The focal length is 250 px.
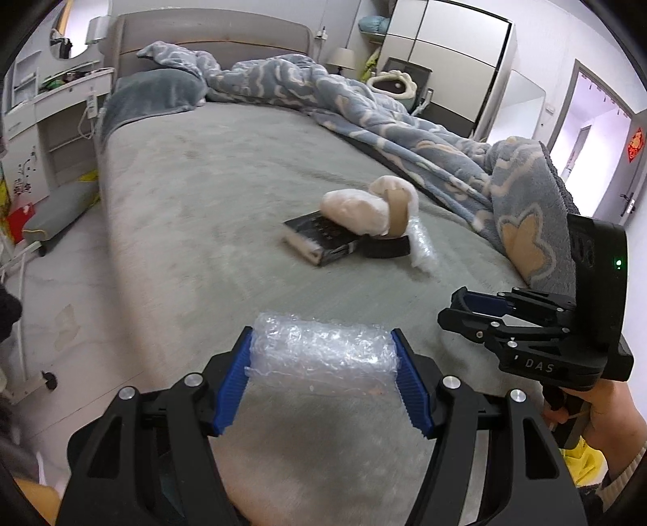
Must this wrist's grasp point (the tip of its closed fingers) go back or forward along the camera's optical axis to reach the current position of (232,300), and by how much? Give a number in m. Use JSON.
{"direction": "forward", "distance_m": 0.055}

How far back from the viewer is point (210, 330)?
0.545ft

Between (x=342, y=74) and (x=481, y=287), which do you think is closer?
(x=481, y=287)

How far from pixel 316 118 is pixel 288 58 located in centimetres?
107.6

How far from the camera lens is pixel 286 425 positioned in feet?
0.426

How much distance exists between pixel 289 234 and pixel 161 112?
2.555 ft

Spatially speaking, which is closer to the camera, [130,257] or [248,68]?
[130,257]

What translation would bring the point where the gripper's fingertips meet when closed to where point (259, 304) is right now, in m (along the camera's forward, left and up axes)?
(0.057, 0.048, 0.007)

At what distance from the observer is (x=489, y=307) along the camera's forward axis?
0.183 m

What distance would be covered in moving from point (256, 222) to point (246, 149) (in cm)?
23.8

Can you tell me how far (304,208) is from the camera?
29.7 centimetres

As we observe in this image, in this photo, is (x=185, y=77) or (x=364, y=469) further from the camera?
(x=185, y=77)

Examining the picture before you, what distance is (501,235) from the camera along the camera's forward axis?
12.94 inches

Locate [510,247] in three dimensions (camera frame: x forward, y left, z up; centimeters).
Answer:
(31.5, -30.3, 3.4)

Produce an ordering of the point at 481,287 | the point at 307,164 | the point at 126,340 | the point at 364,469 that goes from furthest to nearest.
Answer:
the point at 307,164
the point at 481,287
the point at 126,340
the point at 364,469

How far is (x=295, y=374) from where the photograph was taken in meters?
0.091

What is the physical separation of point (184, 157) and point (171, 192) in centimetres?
12.5

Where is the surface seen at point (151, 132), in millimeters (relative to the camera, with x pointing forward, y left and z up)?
(438, 422, 337)

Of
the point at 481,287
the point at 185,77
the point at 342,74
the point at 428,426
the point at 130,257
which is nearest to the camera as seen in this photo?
the point at 428,426

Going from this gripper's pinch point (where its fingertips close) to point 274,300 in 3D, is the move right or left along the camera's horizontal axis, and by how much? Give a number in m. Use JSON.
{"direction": "left", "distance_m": 0.037}

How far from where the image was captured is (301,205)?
300 mm

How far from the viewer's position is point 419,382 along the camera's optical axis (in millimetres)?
78

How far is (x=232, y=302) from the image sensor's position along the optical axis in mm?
185

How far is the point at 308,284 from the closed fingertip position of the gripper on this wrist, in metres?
0.084

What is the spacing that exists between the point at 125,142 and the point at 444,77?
2.231 meters

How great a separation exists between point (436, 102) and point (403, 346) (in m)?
2.273

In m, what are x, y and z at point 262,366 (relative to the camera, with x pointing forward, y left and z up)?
(0.092, 0.024, -0.039)
